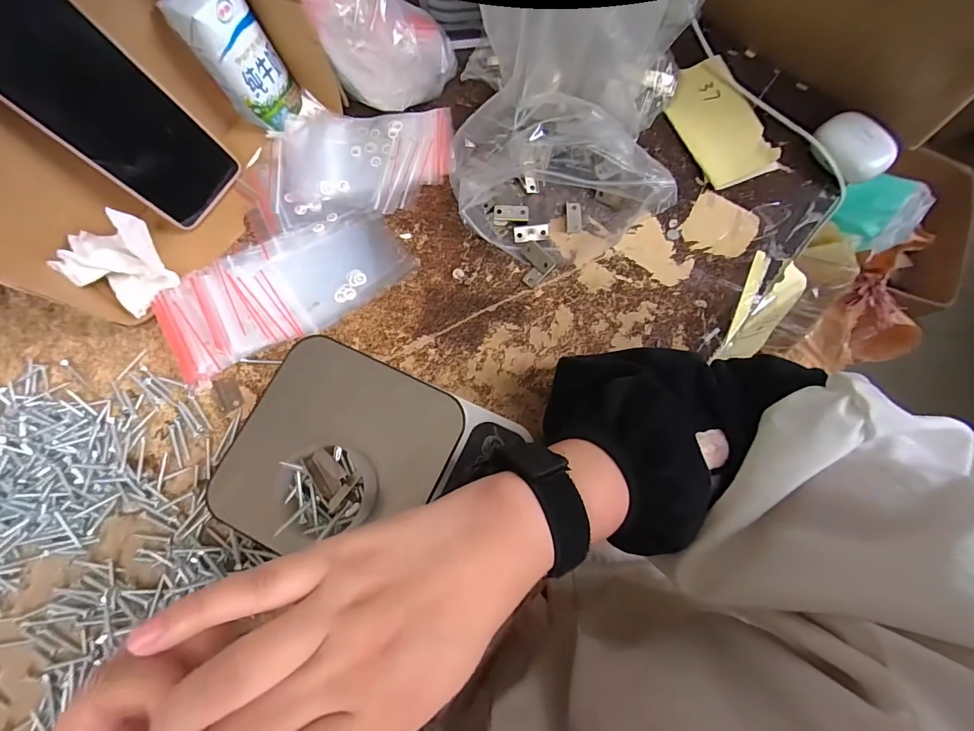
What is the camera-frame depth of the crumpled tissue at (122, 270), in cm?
34.3
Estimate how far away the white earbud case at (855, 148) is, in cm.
36.0
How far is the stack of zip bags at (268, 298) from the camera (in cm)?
34.7
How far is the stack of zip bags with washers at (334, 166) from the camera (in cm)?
38.4
